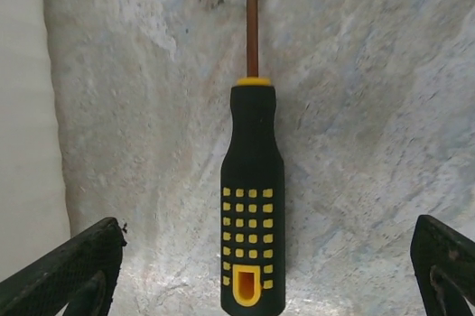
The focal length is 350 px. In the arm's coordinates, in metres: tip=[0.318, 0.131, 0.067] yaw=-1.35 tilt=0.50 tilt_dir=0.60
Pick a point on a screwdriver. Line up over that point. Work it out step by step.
Screwdriver: pixel (253, 201)
Where the gripper would land: (287, 198)
Gap right in the image ≈ -0.011 m
Gap up in the image ≈ -0.001 m
Image right, in the arm's axes = (cos(yaw), sin(yaw)) = (cos(-1.35), sin(-1.35)) = (0.219, -0.976)
Image up, in the arm's axes = (-sin(yaw), cos(yaw)) = (0.976, 0.219)
Move = gap right · image right + gap up · image up = -0.011 · (0.219, -0.976) + (-0.001) · (0.976, 0.219) = (-0.003, 0.011) m
Target = tip + move = (0.318, 0.131) + (-0.003, 0.011) = (0.315, 0.142) m
Distance to move = √((-0.003)² + 0.011²) = 0.011 m
Lined up before the move (within 0.02 m)? 0.011 < 0.02, so yes
